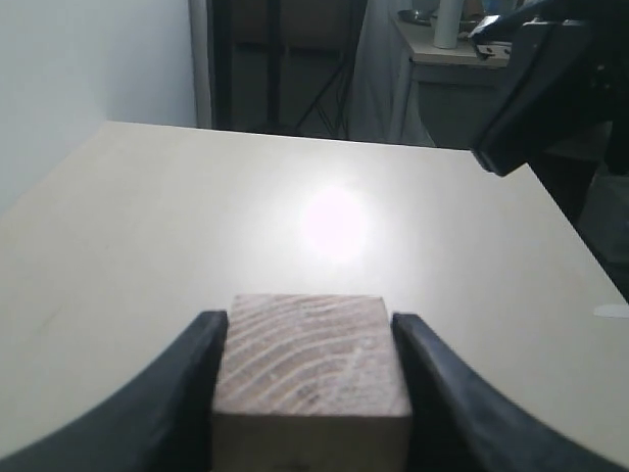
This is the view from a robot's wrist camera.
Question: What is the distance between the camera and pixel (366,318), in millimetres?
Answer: 113 millimetres

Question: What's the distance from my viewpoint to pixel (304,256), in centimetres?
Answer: 56.2 centimetres

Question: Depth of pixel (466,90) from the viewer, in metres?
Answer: 1.634 metres

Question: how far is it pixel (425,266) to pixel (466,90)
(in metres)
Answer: 1.243 metres

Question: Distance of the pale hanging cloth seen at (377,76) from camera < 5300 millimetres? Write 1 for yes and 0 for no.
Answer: 1

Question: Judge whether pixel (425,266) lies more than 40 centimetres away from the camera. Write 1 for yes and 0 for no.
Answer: 1

